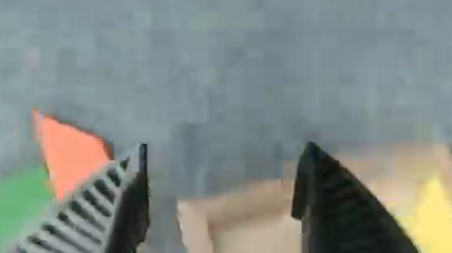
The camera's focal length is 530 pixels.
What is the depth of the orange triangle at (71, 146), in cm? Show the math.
Actual size ≈ 2.5 cm
Edge pixels: (43, 156), (100, 138)
Size in pixels = √((100 - 43)² + (156 - 138)²) = 60 px
Depth = focal length × actual size / size in pixels = 530 × 2.5 / 60 = 22.1 cm
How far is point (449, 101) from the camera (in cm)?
24.0
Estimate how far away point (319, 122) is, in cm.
23.7
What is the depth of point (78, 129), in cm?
23.9
